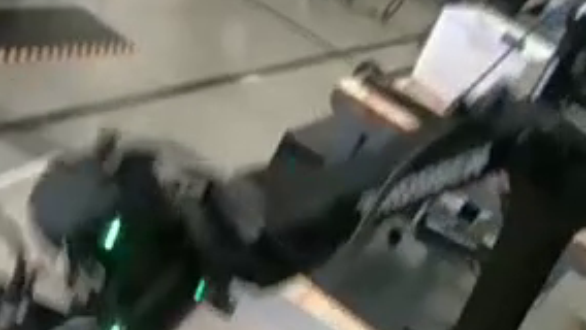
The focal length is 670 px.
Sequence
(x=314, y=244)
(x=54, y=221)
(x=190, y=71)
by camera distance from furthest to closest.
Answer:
(x=190, y=71), (x=314, y=244), (x=54, y=221)

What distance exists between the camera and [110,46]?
11.519 ft

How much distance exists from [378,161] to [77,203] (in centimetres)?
19.3

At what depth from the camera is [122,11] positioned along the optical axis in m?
4.00

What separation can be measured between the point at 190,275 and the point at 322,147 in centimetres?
197.9

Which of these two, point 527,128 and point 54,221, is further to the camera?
point 527,128

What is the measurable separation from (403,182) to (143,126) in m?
2.62

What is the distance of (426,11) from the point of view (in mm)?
5901

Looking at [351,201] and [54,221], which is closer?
[54,221]

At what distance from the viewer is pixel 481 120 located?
46.2 cm

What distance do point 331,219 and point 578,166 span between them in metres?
0.18

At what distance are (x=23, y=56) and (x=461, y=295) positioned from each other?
2166 millimetres

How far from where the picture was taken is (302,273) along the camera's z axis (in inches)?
16.27

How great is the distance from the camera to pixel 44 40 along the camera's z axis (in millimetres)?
3235

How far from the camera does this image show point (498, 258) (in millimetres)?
581

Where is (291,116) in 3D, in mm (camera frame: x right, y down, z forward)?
(-21, -258, 3757)

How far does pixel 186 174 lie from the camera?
1.349 ft

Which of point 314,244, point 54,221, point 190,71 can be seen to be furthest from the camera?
point 190,71

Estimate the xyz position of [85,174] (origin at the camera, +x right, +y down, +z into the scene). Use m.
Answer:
(-0.117, 0.005, 0.366)

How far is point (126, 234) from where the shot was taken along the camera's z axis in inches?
13.82

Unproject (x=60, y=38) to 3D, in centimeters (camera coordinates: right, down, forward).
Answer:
(-117.1, -63.9, 331.9)

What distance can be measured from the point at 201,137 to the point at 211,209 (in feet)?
8.95
